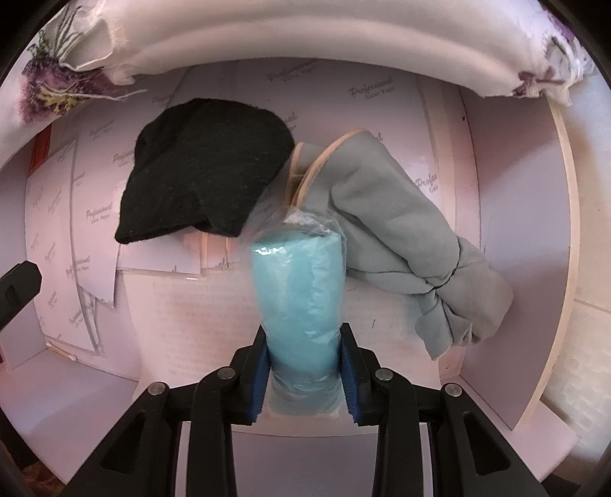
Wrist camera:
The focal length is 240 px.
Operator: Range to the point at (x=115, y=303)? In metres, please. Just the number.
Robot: 0.161
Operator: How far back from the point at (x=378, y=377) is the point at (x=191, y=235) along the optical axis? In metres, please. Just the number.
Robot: 0.081
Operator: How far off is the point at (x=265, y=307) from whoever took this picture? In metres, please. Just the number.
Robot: 0.093
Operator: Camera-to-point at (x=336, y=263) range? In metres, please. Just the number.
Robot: 0.090
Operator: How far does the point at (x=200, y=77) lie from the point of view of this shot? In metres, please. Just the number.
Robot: 0.128
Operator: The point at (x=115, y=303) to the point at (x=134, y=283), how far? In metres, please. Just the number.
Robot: 0.036
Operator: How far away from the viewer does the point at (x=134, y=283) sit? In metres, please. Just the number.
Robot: 0.159
